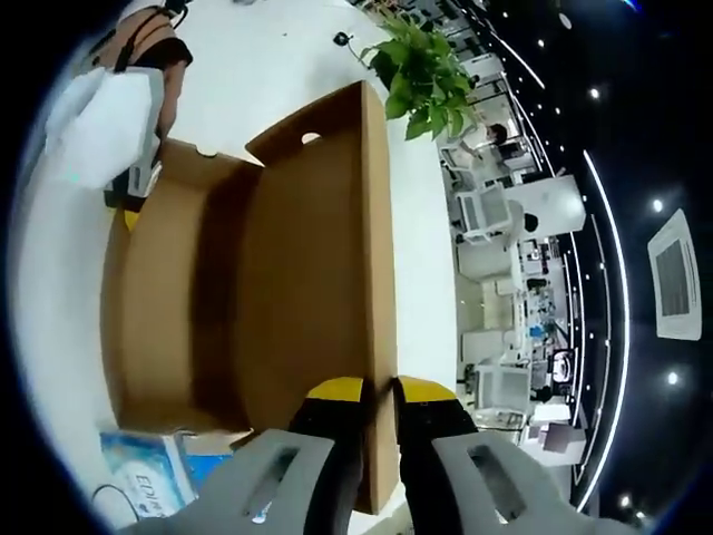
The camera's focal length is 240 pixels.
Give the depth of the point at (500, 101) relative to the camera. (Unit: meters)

3.80

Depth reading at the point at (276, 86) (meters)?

0.35

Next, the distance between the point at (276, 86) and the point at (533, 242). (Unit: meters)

5.34

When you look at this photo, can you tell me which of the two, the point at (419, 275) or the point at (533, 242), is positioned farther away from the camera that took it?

point at (533, 242)

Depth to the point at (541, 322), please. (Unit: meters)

4.08

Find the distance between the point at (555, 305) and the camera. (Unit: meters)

3.91

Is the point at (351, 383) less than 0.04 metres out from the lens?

No.

